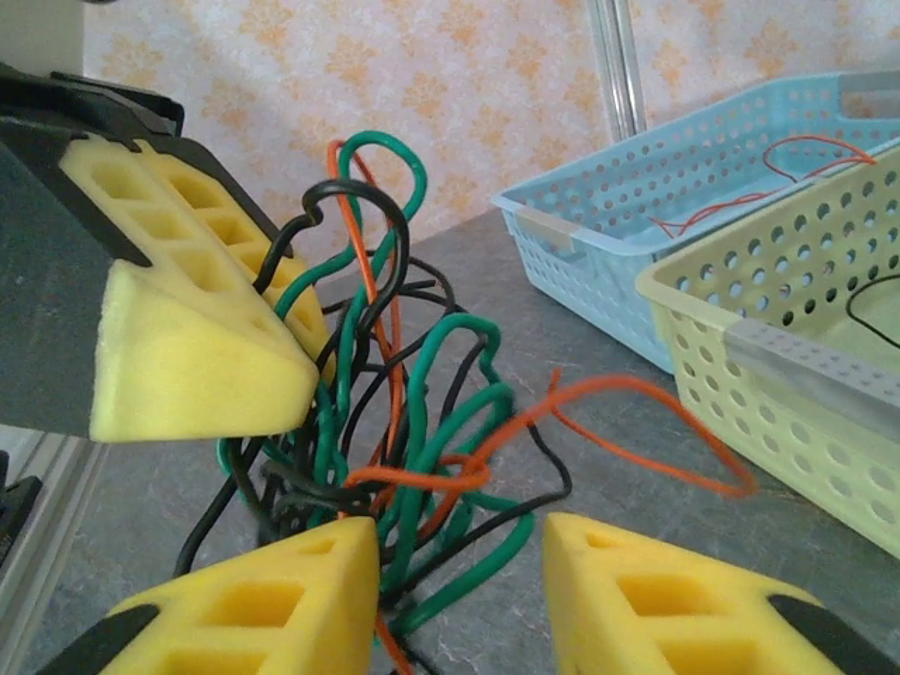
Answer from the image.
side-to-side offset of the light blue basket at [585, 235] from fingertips Right: 7.1 cm.
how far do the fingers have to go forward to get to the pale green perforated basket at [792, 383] 7.9 cm.
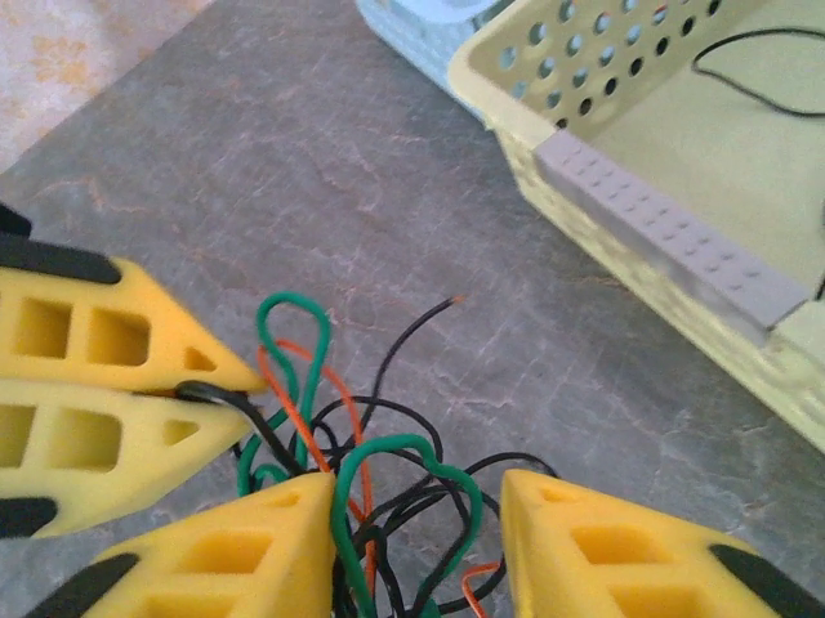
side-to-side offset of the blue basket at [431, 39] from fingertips Right: 0.6 cm.
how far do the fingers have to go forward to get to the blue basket 21.5 cm.
